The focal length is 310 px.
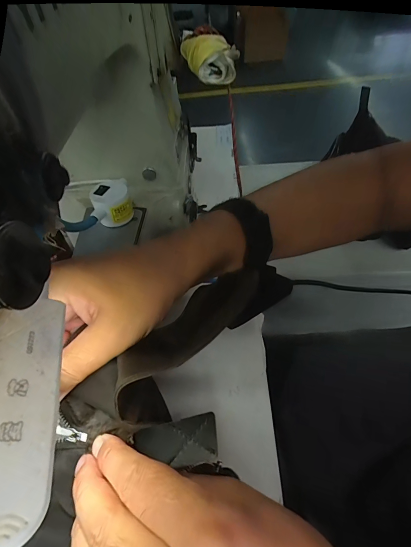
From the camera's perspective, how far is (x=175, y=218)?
1.154 feet

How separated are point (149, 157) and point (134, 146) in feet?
0.058

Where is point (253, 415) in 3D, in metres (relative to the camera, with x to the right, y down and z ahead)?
(0.051, 0.150, 0.329)

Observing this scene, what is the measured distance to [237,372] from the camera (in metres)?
0.351

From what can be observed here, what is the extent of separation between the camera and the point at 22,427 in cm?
9.5

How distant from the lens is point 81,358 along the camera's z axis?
18.6 centimetres

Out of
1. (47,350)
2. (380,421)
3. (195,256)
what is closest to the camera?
(47,350)

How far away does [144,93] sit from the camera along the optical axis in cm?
26.6

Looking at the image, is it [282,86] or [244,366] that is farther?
[282,86]

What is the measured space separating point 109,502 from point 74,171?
0.982 ft

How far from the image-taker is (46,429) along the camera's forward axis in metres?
0.098

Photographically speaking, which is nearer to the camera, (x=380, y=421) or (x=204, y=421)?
(x=204, y=421)

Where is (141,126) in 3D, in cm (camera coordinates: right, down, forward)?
(-5.9, -13.6, 28.8)

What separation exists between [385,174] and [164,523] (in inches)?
12.14

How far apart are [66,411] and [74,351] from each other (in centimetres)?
4.5

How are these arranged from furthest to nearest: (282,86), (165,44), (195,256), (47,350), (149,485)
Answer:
(282,86), (165,44), (195,256), (149,485), (47,350)

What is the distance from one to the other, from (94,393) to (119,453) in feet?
0.148

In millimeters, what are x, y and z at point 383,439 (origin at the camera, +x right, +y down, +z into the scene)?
(245, 229, 429)

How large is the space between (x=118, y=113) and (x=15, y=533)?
29.1 centimetres

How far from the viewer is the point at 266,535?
0.131 meters

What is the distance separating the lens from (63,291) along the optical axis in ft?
0.609

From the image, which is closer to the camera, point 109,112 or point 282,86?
point 109,112

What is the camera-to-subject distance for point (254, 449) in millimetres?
307
